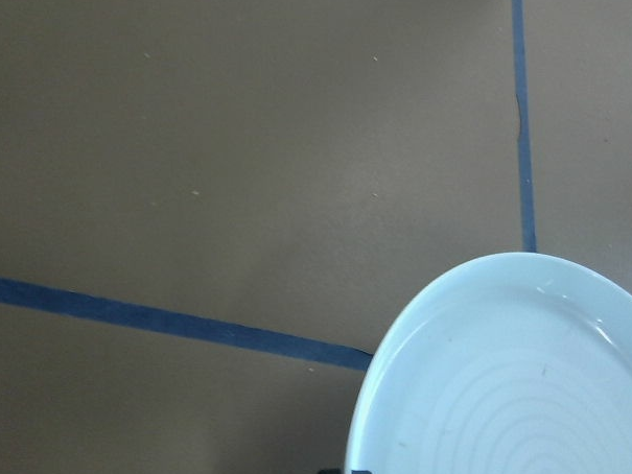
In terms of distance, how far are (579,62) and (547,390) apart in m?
0.279

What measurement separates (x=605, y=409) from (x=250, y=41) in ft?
0.843

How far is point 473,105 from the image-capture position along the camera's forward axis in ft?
1.045

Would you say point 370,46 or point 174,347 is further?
point 370,46

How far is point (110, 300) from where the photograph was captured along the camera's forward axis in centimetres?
20.3

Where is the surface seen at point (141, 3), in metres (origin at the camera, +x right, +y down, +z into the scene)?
(-0.094, -0.126, 0.261)

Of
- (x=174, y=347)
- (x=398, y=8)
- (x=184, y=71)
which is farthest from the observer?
(x=398, y=8)

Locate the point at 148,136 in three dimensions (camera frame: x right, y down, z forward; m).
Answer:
(-0.081, -0.049, 0.236)

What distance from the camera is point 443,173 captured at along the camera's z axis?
0.949 ft

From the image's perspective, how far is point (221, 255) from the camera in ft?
0.743

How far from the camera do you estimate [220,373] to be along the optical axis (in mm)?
208

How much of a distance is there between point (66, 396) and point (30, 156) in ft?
0.347

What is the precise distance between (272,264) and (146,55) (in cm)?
12.7

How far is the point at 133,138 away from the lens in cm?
23.3

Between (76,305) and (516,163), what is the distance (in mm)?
265

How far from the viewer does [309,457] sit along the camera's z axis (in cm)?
20.9

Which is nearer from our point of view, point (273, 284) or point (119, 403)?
point (119, 403)

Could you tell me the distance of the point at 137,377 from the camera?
0.196 meters

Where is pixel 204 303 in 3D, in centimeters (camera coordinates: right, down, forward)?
(-5.0, 3.0, 21.6)

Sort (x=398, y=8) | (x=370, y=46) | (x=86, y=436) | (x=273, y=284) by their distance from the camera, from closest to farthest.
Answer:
(x=86, y=436), (x=273, y=284), (x=370, y=46), (x=398, y=8)

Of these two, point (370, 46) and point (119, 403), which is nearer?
point (119, 403)

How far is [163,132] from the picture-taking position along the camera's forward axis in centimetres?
24.0

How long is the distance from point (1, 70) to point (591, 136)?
0.364 metres
